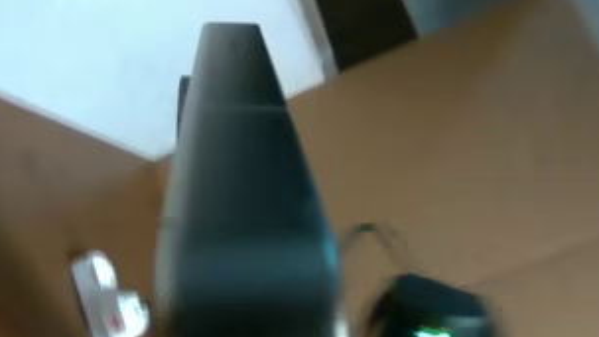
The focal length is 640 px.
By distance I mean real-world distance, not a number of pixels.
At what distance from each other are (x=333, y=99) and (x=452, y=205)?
268 mm

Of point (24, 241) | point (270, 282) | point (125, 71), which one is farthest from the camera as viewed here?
point (125, 71)

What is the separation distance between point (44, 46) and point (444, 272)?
708 millimetres

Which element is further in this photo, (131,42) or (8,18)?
(131,42)

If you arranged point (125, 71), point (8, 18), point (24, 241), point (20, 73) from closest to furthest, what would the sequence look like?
point (8, 18) < point (24, 241) < point (20, 73) < point (125, 71)

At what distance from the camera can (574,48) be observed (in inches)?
41.64

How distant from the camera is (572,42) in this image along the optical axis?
1.060 meters

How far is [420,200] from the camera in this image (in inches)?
42.61

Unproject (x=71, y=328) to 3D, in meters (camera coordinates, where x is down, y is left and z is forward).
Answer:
(0.176, 0.252, 0.677)

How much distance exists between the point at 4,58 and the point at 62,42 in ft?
0.205

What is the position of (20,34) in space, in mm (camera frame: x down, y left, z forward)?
(-137, 285, 629)

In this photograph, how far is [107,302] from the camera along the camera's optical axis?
71.5 centimetres

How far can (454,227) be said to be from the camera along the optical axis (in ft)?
3.499

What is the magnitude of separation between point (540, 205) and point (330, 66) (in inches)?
15.90

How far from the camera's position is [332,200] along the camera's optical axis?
3.649ft

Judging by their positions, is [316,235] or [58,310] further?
[58,310]

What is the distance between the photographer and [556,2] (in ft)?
3.527

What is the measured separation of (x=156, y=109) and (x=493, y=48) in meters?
0.552

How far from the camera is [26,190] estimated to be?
700mm

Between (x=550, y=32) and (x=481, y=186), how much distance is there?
0.265 meters

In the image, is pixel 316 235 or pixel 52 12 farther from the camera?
pixel 52 12

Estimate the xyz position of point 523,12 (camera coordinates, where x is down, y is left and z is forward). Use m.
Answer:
(-0.249, -0.354, 1.086)

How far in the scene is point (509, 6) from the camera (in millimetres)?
1092
